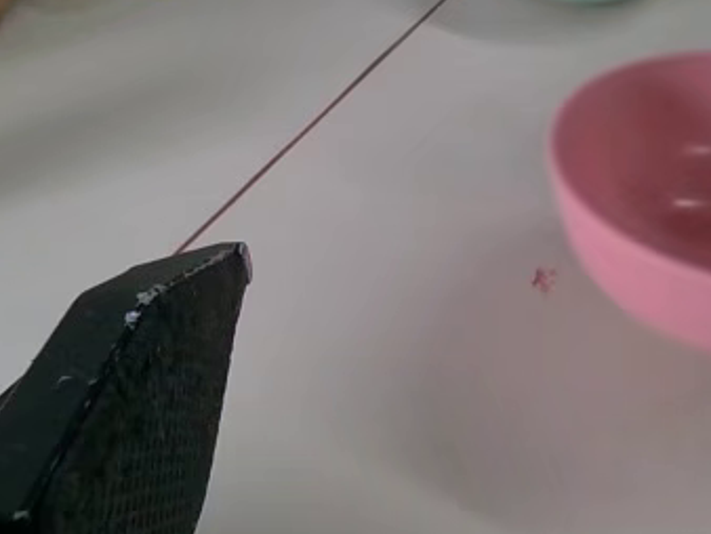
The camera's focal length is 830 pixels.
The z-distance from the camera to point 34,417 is 7cm.
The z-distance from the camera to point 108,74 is 41cm.
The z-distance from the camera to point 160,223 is 34cm.
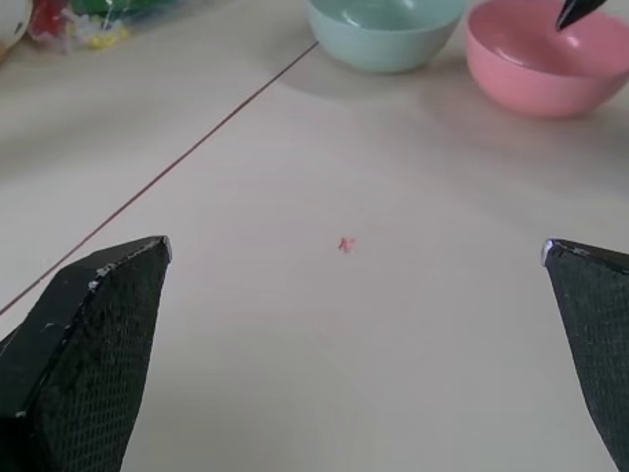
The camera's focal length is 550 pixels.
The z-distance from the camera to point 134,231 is 31cm.
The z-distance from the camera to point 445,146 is 37cm.
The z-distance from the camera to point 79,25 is 43cm.
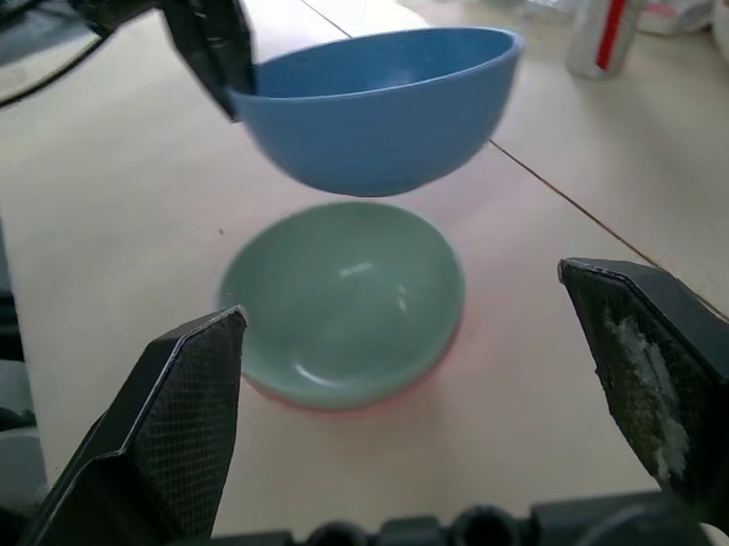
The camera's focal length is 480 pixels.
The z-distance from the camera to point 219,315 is 9cm.
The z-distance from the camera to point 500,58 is 19cm.
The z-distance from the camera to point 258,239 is 29cm.
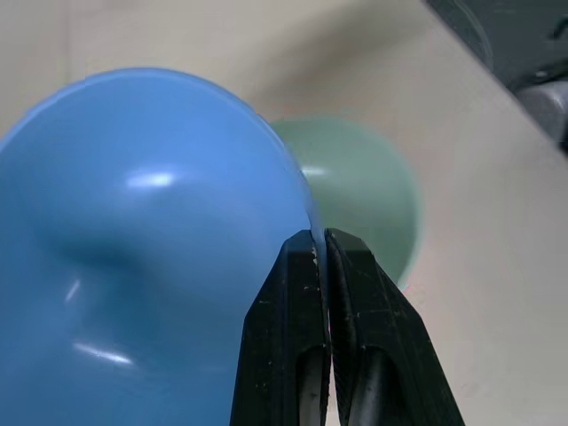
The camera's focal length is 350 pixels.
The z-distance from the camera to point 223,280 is 13cm.
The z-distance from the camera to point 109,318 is 14cm.
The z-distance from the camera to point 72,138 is 12cm.
